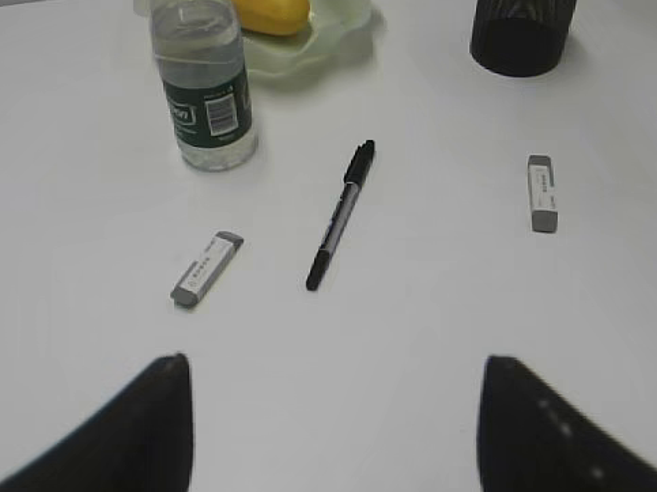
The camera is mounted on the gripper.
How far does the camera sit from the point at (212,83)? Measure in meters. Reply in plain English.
The z-distance from the camera to the point at (212,83) is 0.437 meters.
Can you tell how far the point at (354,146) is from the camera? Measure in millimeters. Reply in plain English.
From where the picture was taken, the point at (354,146) is about 510 millimeters away.
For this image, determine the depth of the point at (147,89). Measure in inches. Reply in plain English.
Relative to the camera, the point at (147,89) sits at a depth of 22.1 inches.
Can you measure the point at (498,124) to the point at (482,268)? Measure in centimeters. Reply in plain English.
The distance from the point at (498,124) to the point at (482,268) is 14.4 centimeters.
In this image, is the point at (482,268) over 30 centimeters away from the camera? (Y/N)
Y
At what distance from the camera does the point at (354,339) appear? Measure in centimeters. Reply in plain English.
Looking through the camera, the point at (354,339) is about 40.1 centimeters away.
